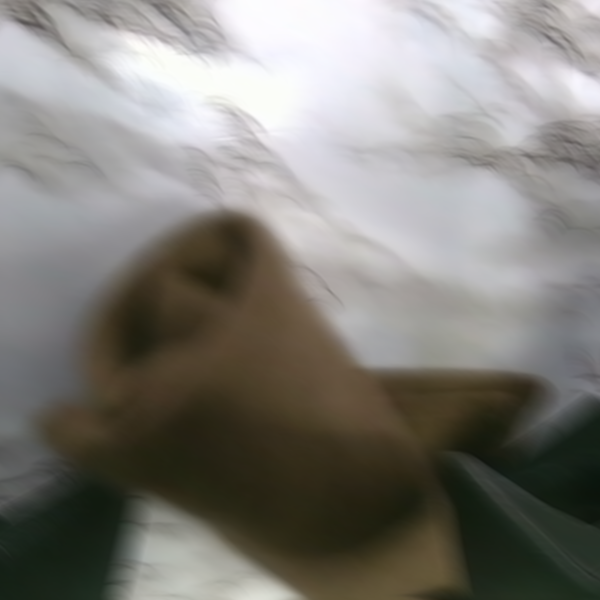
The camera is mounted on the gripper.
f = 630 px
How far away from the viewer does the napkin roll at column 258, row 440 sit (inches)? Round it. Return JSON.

{"answer_in": 5}

